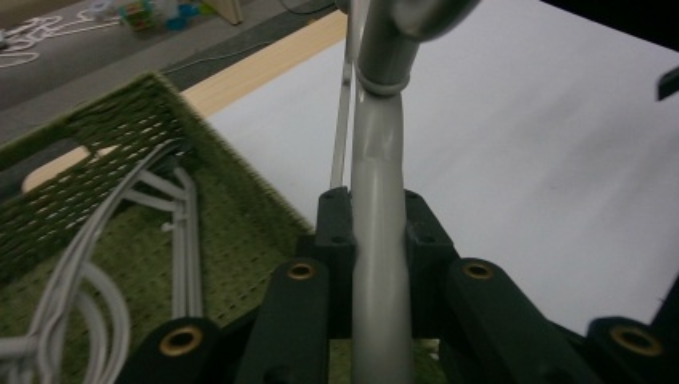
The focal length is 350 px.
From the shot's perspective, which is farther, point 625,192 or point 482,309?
point 625,192

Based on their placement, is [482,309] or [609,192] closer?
[482,309]

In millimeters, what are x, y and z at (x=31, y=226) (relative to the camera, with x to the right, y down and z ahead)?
(-293, 33, 328)

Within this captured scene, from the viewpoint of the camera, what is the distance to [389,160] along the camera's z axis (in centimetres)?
9.2

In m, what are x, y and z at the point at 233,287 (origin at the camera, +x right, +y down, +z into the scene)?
(-0.098, 0.089, 0.323)

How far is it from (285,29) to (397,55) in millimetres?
1830

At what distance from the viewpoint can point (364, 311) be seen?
0.08 m

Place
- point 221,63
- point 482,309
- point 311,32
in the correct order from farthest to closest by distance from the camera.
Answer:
point 221,63 → point 311,32 → point 482,309

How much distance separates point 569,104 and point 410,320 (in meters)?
0.49

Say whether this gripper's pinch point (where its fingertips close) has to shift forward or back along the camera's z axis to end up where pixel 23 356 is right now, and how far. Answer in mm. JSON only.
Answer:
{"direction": "forward", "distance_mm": 111}

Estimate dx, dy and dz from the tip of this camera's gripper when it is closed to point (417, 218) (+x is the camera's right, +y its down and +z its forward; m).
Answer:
(0.010, 0.000, -0.022)

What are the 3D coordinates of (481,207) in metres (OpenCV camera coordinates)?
(0.153, 0.017, 0.370)

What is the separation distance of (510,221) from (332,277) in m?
0.33

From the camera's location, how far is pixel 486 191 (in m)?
0.38

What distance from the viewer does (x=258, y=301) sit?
31.5 cm

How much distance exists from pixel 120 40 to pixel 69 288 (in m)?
1.88

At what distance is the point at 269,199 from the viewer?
0.836ft

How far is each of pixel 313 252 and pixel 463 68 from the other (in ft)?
1.62

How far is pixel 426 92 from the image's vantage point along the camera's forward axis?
0.47 m

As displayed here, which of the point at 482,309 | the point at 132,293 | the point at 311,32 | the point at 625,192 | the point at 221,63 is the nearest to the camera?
the point at 482,309

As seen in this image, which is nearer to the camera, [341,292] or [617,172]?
[341,292]

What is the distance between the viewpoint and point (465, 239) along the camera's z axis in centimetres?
34.9

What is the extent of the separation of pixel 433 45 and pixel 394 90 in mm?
492

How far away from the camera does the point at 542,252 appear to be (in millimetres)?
340

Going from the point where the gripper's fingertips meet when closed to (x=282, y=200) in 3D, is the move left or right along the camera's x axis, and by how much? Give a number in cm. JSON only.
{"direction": "left", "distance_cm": 4.9}

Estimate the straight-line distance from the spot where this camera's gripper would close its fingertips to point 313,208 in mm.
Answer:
263

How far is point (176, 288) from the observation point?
31.7cm
